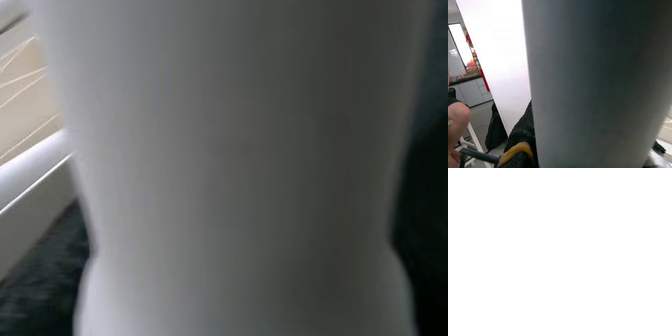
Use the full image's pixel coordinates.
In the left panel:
Please report the distance between the lens and point (177, 49). A rough figure will do.

About 5 centimeters from the camera.

Please report the distance between the lens and the leg at (238, 148). A rough figure will do.

About 5 centimeters from the camera.

Please report the distance between the lens and point (240, 244). A rough figure will do.

About 6 centimeters from the camera.

Please report the distance between the lens and point (171, 280). A rough figure will do.

About 6 centimeters from the camera.

Please report the distance between the lens and point (133, 226). A rough figure will do.

About 6 centimeters from the camera.

Please report the distance between the lens and point (379, 7). A rough figure will do.

About 5 centimeters from the camera.

Let me know the depth of point (350, 148). A rough figure will do.

Its depth is about 6 centimeters.

